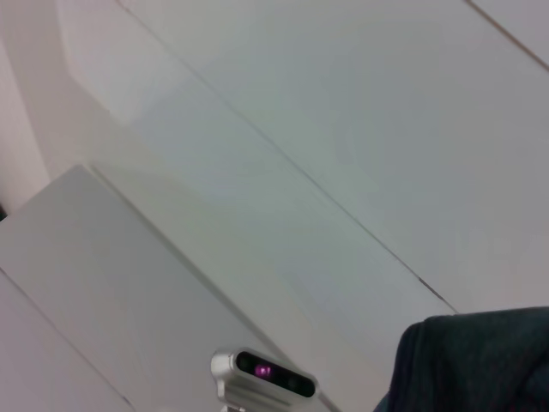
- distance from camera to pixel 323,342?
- It's 110.1 centimeters away.
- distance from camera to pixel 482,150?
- It's 52.4 centimeters away.
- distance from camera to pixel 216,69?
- It's 72.0 centimeters away.
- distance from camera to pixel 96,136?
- It's 119.6 centimeters away.
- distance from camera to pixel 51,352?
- It's 130.1 centimeters away.
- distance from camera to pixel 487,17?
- It's 43.6 centimeters away.
